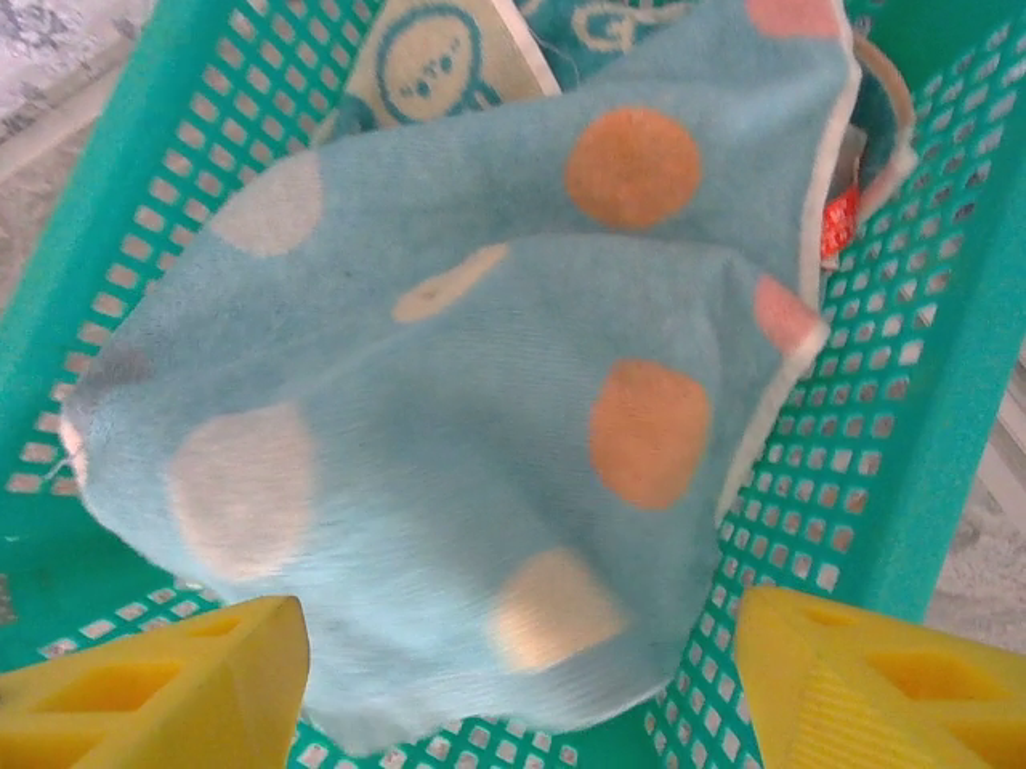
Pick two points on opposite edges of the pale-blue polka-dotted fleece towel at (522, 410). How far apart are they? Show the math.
True size ≈ 20.5 cm
Opposite edges: (139, 552), (808, 305)
Size in the image = √((808 − 139)² + (552 − 305)²) = 713 px
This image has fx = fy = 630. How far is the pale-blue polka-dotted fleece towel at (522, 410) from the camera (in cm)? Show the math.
Distance from the camera = focal length × true size ÷ size in the image = 630 × 20.5 ÷ 713 = 18.1 cm
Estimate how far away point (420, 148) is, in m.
0.20
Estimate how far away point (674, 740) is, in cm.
20.0
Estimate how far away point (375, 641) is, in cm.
15.4
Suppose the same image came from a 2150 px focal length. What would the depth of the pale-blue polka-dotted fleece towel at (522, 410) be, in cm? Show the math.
Distance from the camera = focal length × true size ÷ size in the image = 2150 × 20.5 ÷ 713 = 61.8 cm
